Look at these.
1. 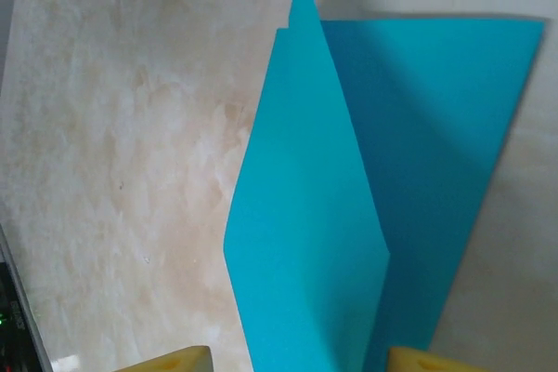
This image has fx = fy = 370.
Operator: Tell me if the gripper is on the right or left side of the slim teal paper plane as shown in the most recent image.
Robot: Left
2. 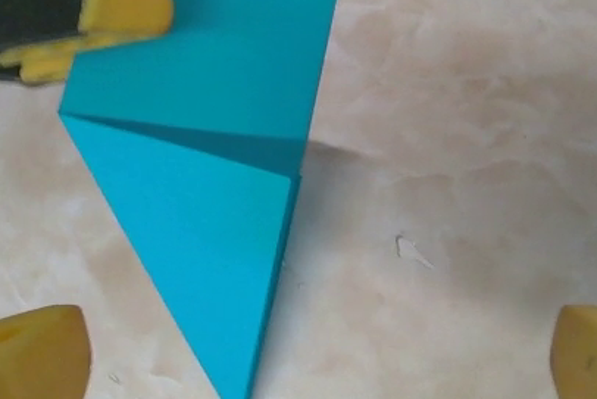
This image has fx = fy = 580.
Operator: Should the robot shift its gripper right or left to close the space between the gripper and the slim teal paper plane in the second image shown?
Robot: Left
